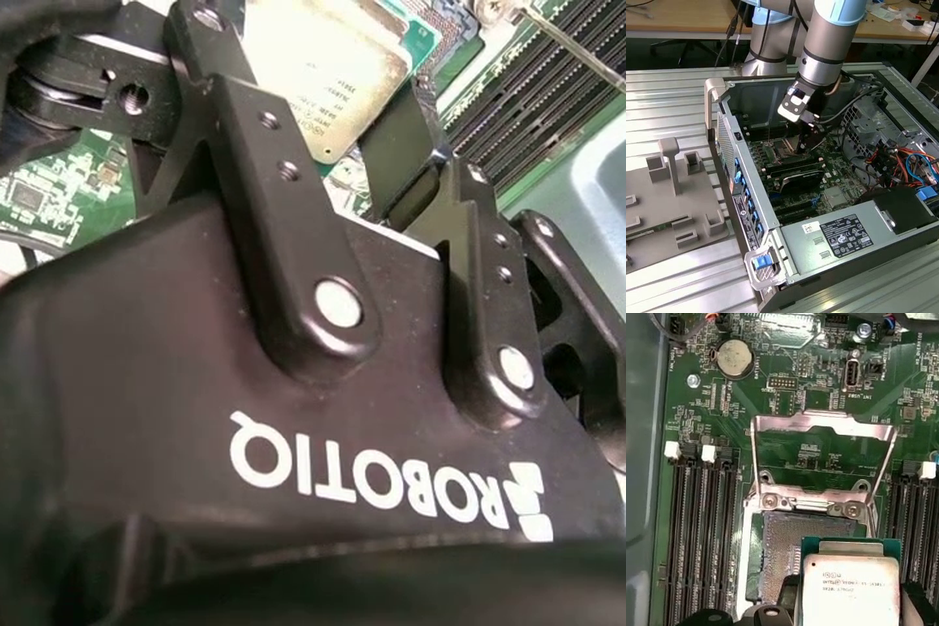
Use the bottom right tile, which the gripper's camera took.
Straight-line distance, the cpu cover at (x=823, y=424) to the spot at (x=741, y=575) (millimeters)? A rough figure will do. 109 millimetres
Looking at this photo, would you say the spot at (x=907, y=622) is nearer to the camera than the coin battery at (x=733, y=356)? yes
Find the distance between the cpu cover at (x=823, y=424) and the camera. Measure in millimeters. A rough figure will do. 139 millimetres
